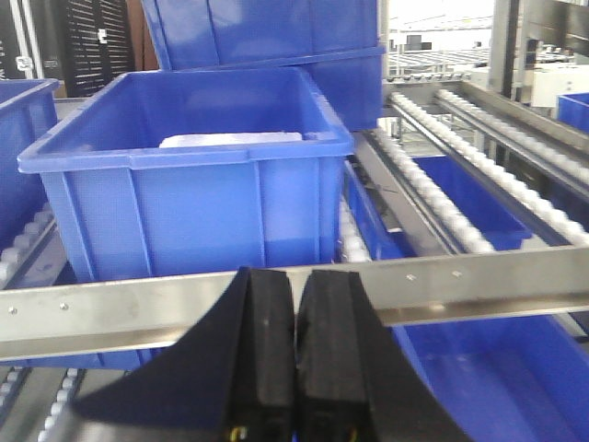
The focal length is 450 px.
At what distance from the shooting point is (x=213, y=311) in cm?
9.5

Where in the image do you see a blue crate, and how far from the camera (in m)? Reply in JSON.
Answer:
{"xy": [192, 175], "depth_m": 0.493}

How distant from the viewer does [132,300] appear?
0.512 meters

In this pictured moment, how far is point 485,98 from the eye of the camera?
1.471m

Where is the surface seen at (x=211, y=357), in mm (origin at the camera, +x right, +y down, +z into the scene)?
(-13, 27, 79)

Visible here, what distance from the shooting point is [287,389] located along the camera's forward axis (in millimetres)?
80

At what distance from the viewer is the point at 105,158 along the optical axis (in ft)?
1.519

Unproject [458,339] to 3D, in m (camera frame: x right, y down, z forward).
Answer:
(0.471, 0.374, 1.239)

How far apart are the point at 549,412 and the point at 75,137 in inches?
45.01

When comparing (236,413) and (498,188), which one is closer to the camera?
(236,413)

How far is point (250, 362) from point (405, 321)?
500 millimetres

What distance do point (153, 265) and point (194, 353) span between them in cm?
49.3

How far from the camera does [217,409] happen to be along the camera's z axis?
6.3 centimetres

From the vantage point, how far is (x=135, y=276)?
55.6cm

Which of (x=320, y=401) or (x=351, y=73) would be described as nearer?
(x=320, y=401)

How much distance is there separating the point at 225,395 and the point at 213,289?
46.4 cm

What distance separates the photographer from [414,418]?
7.1cm

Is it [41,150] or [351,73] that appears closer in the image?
[41,150]
